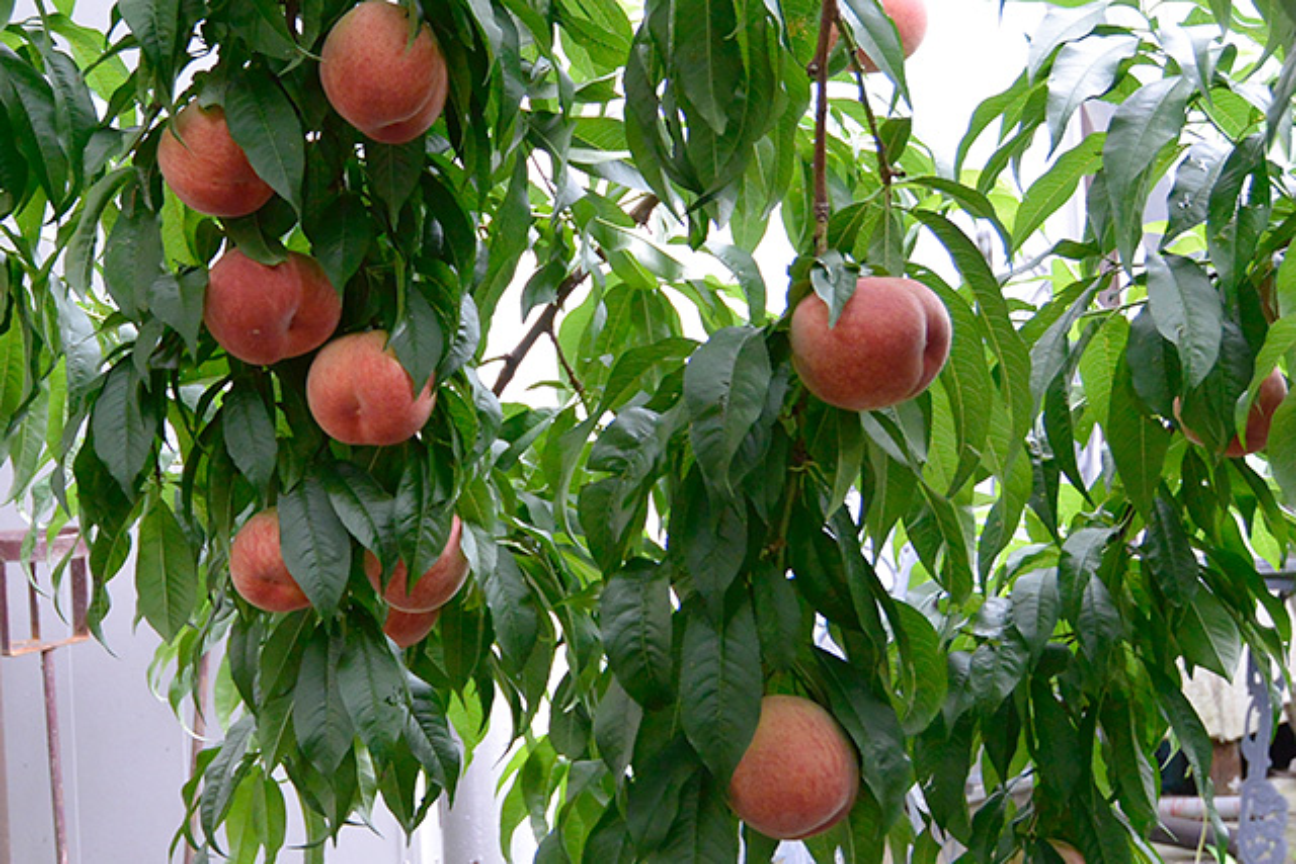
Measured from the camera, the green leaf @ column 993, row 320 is 1069 millimetres away.
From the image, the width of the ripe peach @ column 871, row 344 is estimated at 72 millimetres.
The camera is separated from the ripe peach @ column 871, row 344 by 972 millimetres.
